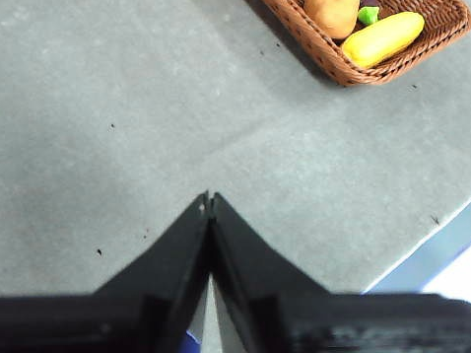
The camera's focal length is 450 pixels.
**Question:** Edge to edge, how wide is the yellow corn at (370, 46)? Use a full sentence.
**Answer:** The breadth of the yellow corn at (370, 46) is about 40 mm.

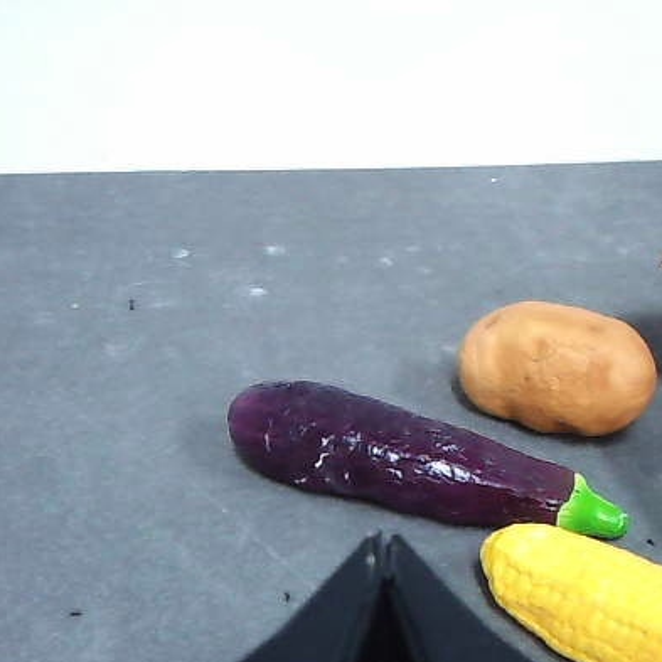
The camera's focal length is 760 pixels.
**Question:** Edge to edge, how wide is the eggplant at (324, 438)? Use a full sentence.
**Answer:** The breadth of the eggplant at (324, 438) is about 40 mm.

